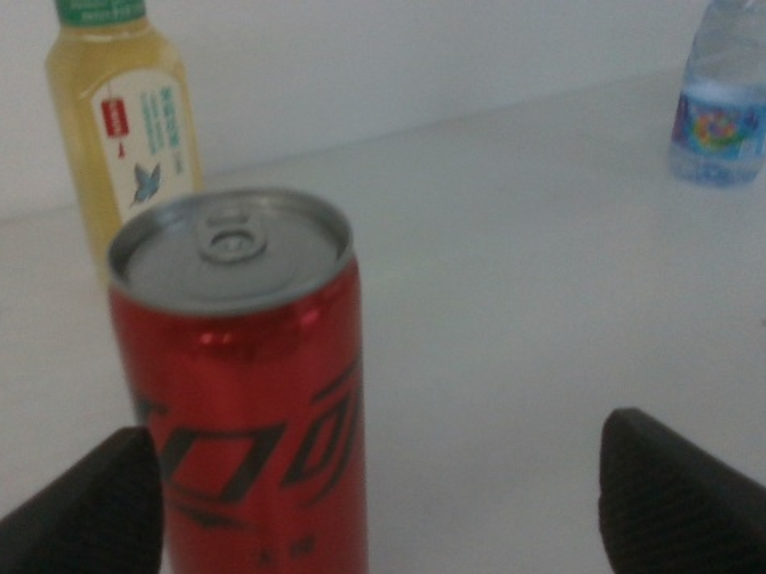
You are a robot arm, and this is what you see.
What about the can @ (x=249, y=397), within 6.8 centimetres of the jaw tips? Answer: Yes.
